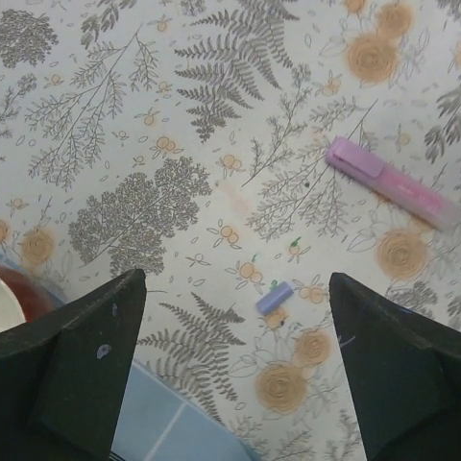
[request] In a per-half count of items, which half's total, right or left, does the pink pen at <349, 157> not add to?
[reply] left
[request] If the photo were mistakenly rotated 180 degrees and then flipped left-to-right, which side of centre would the pink pen at <349, 157> be on, left or right?
[reply] right
